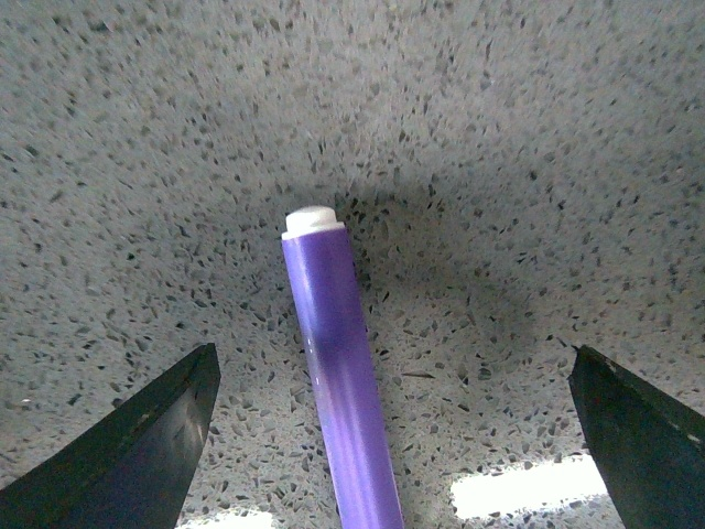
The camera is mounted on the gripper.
Do you need to move left to be aligned with the purple pen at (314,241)? Answer yes or no. Answer: yes
How far is the purple pen beyond where the jaws currently end, along the gripper axis? Answer: Close to 1.2cm.
